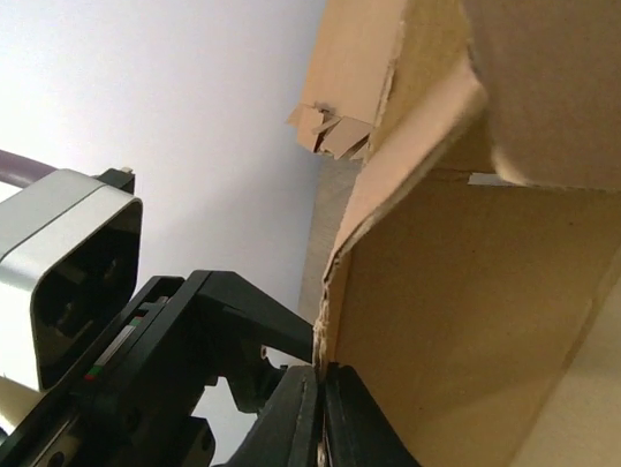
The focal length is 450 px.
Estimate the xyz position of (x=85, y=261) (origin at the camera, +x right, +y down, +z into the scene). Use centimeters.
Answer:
(-5.7, 0.7, 11.4)

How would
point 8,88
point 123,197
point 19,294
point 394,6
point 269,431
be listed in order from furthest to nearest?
point 8,88 > point 394,6 > point 123,197 > point 19,294 > point 269,431

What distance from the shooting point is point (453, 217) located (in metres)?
0.142

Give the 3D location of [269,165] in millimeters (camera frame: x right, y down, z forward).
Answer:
(-66, -109, 718)

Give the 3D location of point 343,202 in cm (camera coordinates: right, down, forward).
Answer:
(4.1, -3.8, 55.2)

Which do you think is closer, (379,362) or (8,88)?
(379,362)

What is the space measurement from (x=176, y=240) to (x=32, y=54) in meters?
0.323

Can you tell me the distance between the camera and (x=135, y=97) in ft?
2.151

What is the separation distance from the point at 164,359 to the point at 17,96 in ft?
2.059

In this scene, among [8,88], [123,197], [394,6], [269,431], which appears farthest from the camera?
[8,88]

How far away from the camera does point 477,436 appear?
18.9cm

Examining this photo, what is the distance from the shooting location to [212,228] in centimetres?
70.6

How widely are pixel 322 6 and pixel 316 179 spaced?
0.276 metres

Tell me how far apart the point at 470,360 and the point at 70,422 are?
5.39 inches

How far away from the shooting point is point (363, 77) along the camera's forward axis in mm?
474

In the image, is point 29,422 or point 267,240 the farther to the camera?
point 267,240

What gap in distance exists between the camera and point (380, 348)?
0.150m

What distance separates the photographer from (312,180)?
0.740 meters

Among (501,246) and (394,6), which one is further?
(394,6)

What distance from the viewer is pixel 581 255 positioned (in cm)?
17.1

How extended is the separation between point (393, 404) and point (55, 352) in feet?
0.359

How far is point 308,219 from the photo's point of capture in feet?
2.445
